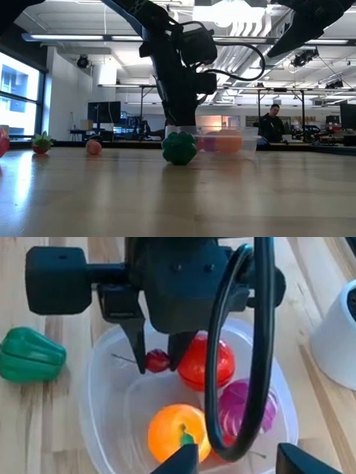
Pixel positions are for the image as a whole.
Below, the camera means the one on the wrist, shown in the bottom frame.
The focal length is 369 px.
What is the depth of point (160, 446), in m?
0.287
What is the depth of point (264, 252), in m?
0.127
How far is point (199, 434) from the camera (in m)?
0.289
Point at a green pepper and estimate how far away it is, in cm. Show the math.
Location: (28, 356)
Edges: (29, 328), (29, 382)
Size in the image = 382 - 328 = 54 px
True size ≈ 4.7 cm
Depth = focal length × true size / size in the image = 369 × 4.7 / 54 = 32.1 cm
